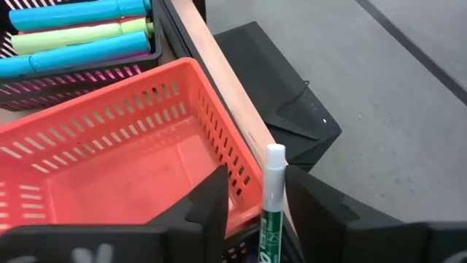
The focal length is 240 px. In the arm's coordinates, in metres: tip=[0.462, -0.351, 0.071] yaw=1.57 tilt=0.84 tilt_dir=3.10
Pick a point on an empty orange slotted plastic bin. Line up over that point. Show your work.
Empty orange slotted plastic bin: at (109, 146)
Where the gripper would land: (250, 189)
Gap right in the image ≈ -0.105 m
Gap up in the image ≈ 0.041 m
Image right, in the arm's axes = (cos(yaw), sin(yaw)) = (cos(1.57), sin(1.57)) = (0.001, 1.000)
Image up, in the arm's axes = (-sin(yaw), cos(yaw)) = (-1.000, 0.001)
Move = gap right × image right + gap up × image up = -0.105 × (0.001, 1.000) + 0.041 × (-1.000, 0.001) = (-0.041, -0.105) m
Target = tip + move = (0.462, -0.351) + (-0.041, -0.105) = (0.421, -0.456) m
Distance to move = √((-0.041)² + (-0.105)²) = 0.113 m
Lined up already (within 0.02 m)? 0.113 ≥ 0.02, so no
